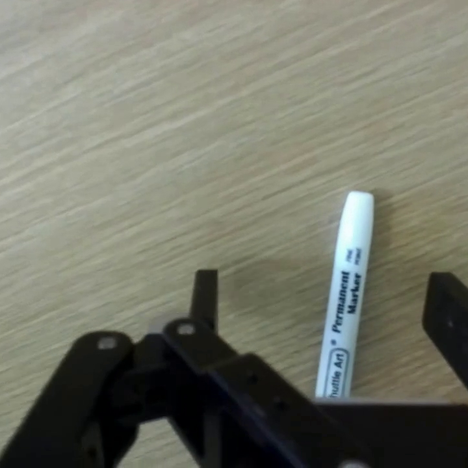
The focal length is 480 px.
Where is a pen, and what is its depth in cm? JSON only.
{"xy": [346, 296], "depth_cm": 16.7}
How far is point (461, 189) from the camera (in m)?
0.169
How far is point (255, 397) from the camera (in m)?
0.088
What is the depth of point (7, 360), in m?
0.184
